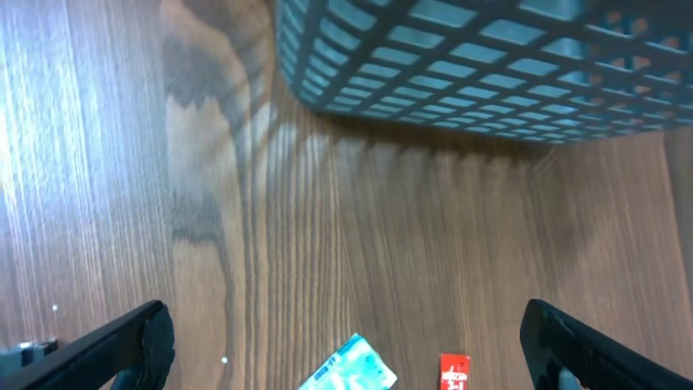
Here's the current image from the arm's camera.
Q: Determine the vertical component, in the gripper camera image, of the grey basket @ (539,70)'s offset from the gripper's pointing line.
A: Up: 1.9 in
Q: What offset, measured in the gripper's frame, separates the fingertips from the teal packet?
A: Right: 0.3 in, down: 8.0 in, forward: 5.5 in
Q: Tell me the along-axis distance from the gripper's tips to the grey basket.
A: Roughly 5.2 in
